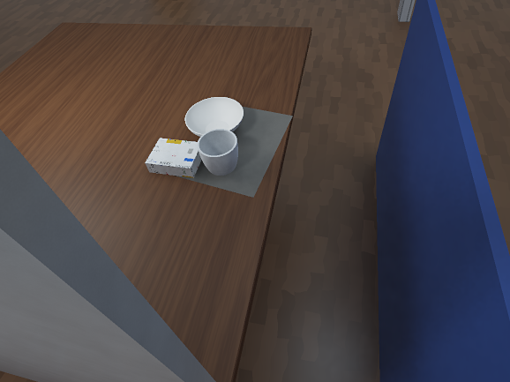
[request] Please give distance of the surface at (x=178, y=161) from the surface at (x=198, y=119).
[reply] about 16.2 cm
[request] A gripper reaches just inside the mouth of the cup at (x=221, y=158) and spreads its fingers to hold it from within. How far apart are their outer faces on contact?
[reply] about 8.1 cm
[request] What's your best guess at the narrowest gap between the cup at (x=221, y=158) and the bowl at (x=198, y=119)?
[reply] about 1.1 cm
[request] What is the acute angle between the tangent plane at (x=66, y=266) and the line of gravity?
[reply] about 0 deg
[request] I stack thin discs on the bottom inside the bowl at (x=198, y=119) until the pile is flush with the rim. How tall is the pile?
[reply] about 4.6 cm
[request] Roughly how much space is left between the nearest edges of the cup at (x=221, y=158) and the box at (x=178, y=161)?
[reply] about 1.2 cm
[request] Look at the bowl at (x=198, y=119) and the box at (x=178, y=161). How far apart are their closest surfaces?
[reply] about 1.5 cm
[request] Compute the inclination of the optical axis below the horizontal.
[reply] about 52 deg
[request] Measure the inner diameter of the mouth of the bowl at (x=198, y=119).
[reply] about 14.4 cm
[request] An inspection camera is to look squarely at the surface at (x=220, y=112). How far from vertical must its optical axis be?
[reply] about 39 deg
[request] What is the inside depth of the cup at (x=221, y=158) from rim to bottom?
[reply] about 7.1 cm
